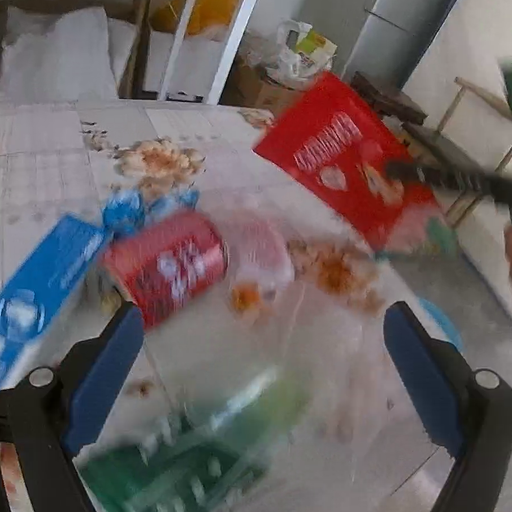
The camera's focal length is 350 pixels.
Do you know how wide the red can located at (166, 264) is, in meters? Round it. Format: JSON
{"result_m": 0.06}

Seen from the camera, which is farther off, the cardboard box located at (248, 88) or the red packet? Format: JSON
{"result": "cardboard box"}

